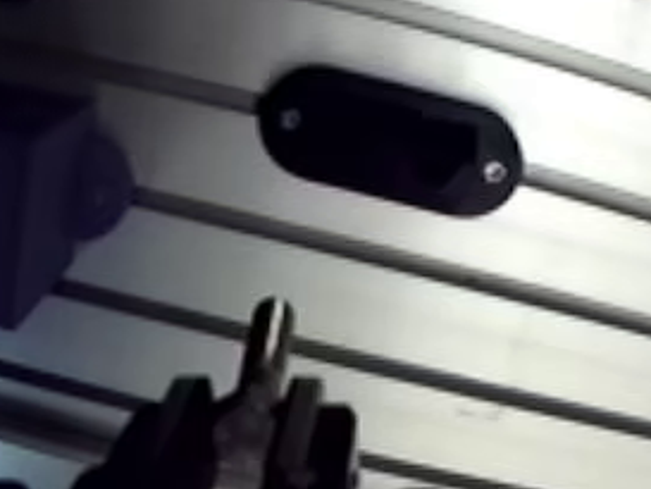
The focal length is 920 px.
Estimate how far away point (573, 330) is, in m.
0.395
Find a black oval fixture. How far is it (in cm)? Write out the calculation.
Location: (363, 134)
Opposite edges: (256, 106), (521, 174)
Apparent size = √((521 - 256)² + (174 - 106)²) = 274 px
Real size ≈ 10.6 cm
Distance from the camera = focal length × real size / apparent size = 920 × 10.6 / 274 = 35.6 cm
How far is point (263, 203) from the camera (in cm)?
37.0
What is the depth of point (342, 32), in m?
0.341
